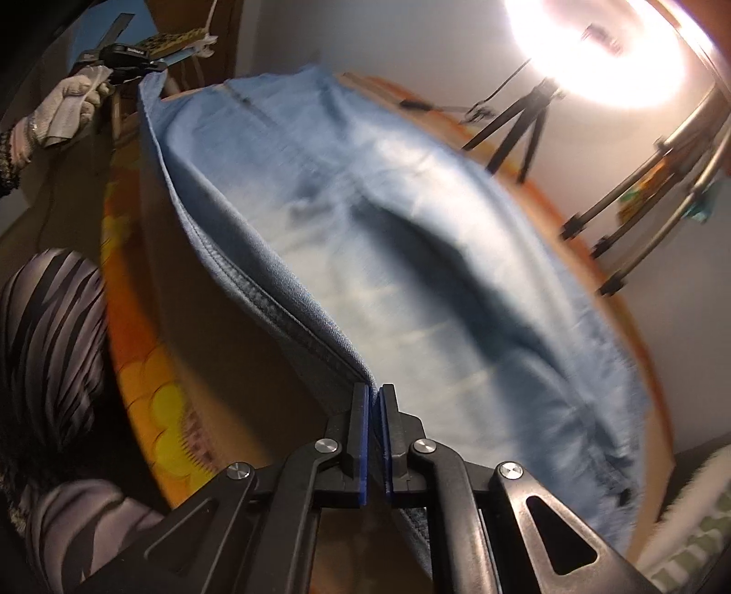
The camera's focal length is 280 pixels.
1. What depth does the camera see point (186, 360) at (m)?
0.162 m.
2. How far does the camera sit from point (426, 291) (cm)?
22.7 cm.
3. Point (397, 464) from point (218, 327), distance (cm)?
15.8 cm.
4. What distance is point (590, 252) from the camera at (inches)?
15.5 in.
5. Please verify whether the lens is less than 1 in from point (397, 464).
No.
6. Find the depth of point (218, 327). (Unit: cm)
17.8 cm.
